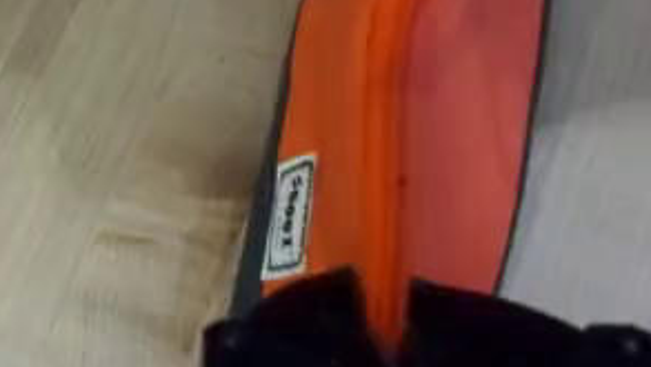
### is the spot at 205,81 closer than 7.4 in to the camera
no

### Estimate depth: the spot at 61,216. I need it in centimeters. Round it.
~27 cm

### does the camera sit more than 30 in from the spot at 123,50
no

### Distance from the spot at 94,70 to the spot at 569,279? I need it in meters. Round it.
~0.18 m

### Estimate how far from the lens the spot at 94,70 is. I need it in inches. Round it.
~12 in

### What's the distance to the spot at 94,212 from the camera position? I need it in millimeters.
~274 mm

